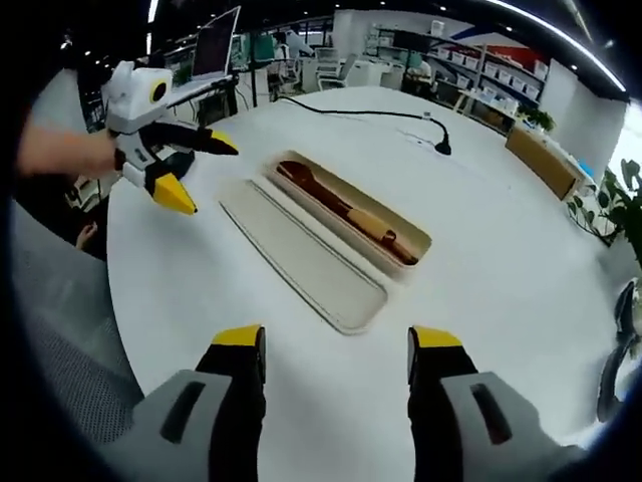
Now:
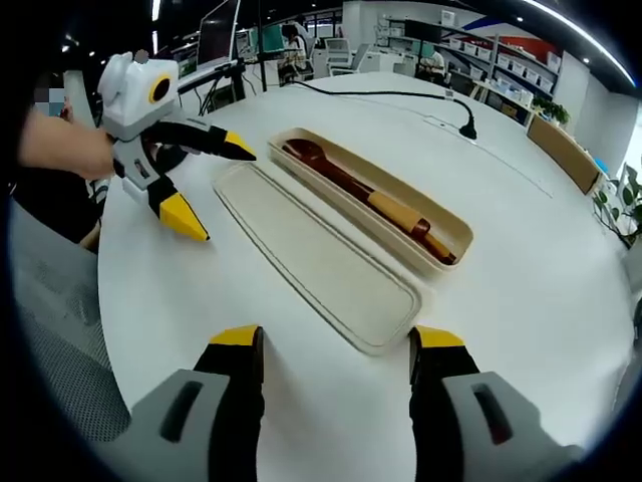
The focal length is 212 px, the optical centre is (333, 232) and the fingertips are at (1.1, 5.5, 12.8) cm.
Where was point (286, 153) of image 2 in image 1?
[280, 174]
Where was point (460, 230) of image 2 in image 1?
[421, 238]
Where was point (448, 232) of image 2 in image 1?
[411, 240]
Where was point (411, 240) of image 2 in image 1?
[380, 247]
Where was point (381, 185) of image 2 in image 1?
[359, 203]
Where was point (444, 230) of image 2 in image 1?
[408, 238]
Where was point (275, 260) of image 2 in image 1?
[272, 260]
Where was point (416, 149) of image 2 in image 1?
[392, 167]
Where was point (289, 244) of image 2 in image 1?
[284, 250]
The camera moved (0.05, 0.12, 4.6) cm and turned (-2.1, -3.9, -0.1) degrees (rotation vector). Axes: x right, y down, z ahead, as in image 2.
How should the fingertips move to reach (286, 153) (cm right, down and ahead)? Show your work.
In image 1: (280, 174)
Lens distortion: too large to triangulate
Estimated depth ~ 21.0 cm
Right of the camera ~ -5.0 cm
Down from the camera ~ -8.4 cm
Offset = (right, down, depth) - fingertips = (-5.0, -8.4, 21.0) - (1.1, 5.5, 12.8) = (-6.1, -13.9, 8.2) cm
Is that point where the fingertips would close? no
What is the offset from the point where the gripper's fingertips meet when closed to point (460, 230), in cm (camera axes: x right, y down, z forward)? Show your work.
In image 1: (421, 238)
Lens distortion: too large to triangulate
Estimated depth ~ 14.4 cm
Right of the camera ~ 10.0 cm
Down from the camera ~ -0.1 cm
Offset = (right, down, depth) - fingertips = (10.0, -0.1, 14.4) - (1.1, 5.5, 12.8) = (8.9, -5.6, 1.6) cm
Is that point where the fingertips would close? no
